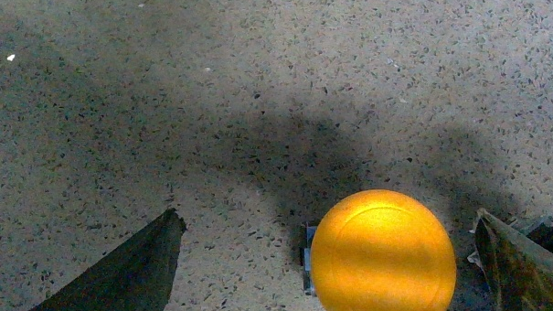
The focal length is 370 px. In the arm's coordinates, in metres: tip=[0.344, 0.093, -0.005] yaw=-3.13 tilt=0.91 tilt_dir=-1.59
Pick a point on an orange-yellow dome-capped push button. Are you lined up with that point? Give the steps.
Orange-yellow dome-capped push button: at (384, 265)
Spot straight below the gripper: (324, 223)
Offset right in the picture ~ 0.012 m
Offset up in the picture ~ -0.012 m
Picture right, in the arm's axes = (cos(yaw), sin(yaw)) = (cos(-3.13), sin(-3.13)) = (-1.000, -0.012)
Picture up, in the arm's axes = (-sin(yaw), cos(yaw)) = (0.012, -1.000)
Move = offset right * picture right + offset up * picture up = 0.012 * (-1.000, -0.012) + (-0.012) * (0.012, -1.000) = (-0.012, 0.012) m
New position = tip + move = (0.344, 0.093) + (-0.012, 0.012) = (0.332, 0.105) m
Distance to move = sqrt((-0.012)**2 + 0.012**2) = 0.017 m
Lined up (within 0.02 m)? 0.017 < 0.02, so yes
